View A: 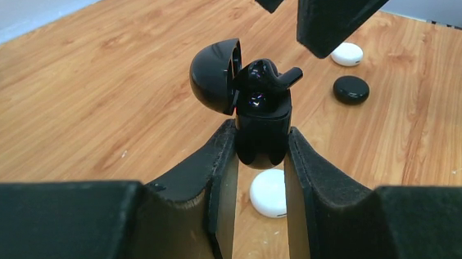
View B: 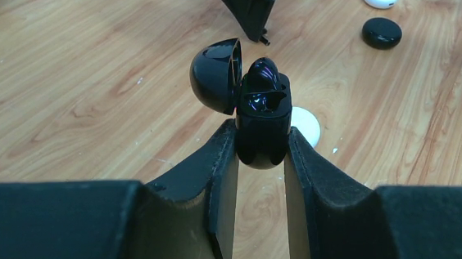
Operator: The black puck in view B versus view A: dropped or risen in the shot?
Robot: risen
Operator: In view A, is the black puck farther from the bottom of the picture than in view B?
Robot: no
